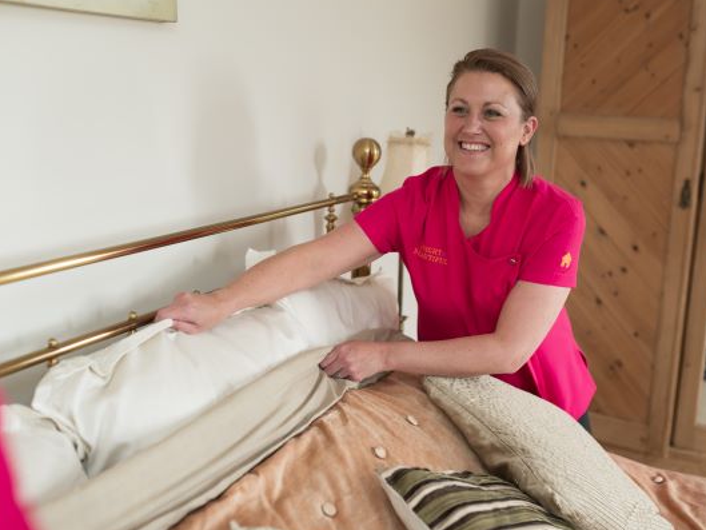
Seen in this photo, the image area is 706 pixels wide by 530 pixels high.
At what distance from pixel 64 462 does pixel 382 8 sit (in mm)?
1768

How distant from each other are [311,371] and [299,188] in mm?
720

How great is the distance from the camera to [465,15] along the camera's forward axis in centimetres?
298

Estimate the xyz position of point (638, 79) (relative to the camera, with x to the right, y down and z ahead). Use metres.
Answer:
(1.10, -0.71, 2.86)

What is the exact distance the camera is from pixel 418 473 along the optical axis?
115cm

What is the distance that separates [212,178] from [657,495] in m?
1.17

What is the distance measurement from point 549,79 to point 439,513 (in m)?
2.32

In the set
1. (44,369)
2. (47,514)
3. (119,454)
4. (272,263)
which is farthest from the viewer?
(272,263)

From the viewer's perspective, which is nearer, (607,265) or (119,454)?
(119,454)

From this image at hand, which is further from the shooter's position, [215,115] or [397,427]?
[215,115]

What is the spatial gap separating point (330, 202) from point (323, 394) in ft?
2.46

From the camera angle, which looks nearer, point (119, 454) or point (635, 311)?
point (119, 454)

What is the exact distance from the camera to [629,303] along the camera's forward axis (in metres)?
3.03

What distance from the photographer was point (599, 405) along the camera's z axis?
3.19 m

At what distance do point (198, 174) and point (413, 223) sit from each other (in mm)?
491

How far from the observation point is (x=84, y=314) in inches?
55.0

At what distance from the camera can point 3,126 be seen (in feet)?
3.92

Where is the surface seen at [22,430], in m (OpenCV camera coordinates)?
(-0.46, 0.23, 1.04)

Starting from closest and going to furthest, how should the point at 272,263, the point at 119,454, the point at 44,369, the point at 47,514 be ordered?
the point at 47,514 → the point at 119,454 → the point at 44,369 → the point at 272,263

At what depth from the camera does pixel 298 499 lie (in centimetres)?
111

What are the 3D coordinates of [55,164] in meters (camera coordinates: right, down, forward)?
(-0.52, -0.17, 1.30)

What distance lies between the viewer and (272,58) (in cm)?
185

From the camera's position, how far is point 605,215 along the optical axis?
3019 mm
